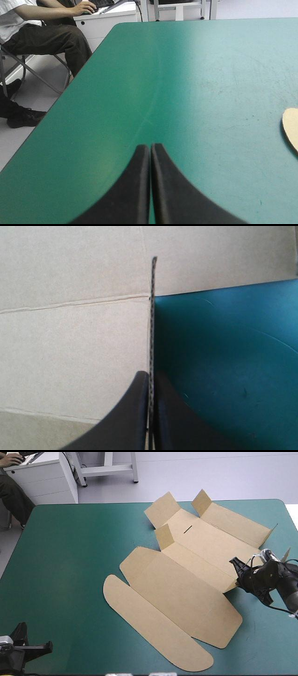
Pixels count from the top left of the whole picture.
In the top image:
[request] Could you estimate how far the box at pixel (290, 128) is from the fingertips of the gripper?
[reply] Roughly 31.0cm
